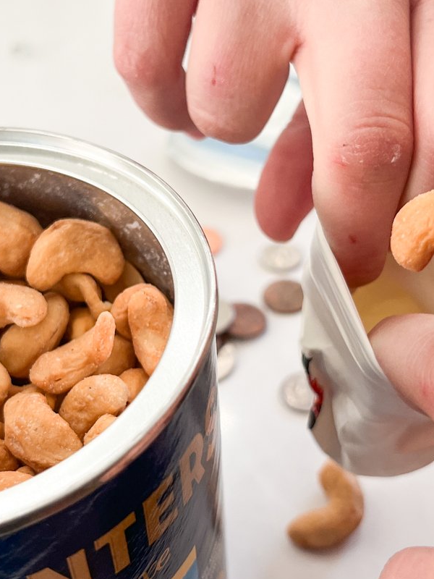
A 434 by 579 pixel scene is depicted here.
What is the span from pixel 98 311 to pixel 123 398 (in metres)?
0.06

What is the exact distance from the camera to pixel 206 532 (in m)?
0.36

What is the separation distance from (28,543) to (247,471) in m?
0.28

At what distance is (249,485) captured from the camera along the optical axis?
527 millimetres

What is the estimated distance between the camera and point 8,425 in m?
0.33

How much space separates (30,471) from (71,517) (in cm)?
6

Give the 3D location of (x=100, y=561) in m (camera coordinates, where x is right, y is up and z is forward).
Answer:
(-0.04, -0.09, 0.29)

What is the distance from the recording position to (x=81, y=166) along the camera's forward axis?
1.24 feet

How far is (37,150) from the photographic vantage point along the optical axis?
39cm

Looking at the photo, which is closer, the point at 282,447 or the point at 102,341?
the point at 102,341

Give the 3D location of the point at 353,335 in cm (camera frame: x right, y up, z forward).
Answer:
(6, -2, 38)

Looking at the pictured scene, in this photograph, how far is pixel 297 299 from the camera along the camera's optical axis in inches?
24.1

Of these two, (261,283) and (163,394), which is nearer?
(163,394)

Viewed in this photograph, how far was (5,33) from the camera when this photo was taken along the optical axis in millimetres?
861

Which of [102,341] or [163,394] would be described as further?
[102,341]

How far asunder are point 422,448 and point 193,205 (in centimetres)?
30

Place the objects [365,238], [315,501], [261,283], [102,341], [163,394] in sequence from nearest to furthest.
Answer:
1. [163,394]
2. [102,341]
3. [365,238]
4. [315,501]
5. [261,283]

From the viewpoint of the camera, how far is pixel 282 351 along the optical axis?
592 mm

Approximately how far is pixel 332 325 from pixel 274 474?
0.51ft

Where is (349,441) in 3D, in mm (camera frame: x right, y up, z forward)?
(64, -74, 440)

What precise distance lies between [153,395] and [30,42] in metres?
0.64

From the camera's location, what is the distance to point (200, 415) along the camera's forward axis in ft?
1.03

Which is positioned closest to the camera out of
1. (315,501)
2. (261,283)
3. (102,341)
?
(102,341)
